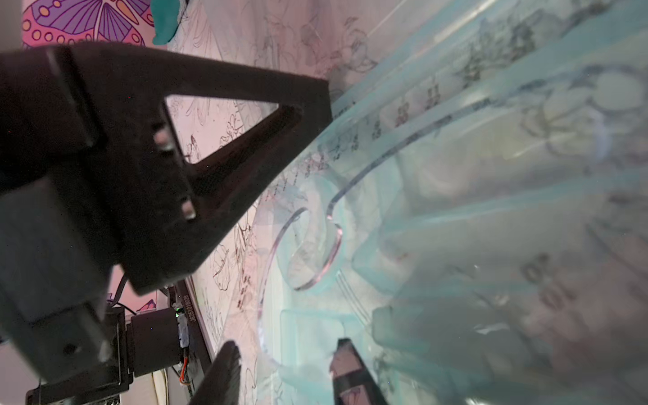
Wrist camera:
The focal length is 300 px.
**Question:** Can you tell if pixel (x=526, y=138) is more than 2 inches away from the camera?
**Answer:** yes

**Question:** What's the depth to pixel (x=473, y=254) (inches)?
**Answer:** 3.5 inches

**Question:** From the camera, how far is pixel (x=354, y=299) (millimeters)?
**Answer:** 127 millimeters

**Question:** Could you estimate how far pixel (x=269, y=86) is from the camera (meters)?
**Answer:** 0.089 meters

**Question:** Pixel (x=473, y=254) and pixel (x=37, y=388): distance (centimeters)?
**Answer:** 37.0 centimeters

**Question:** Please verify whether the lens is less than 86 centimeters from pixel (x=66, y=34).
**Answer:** yes

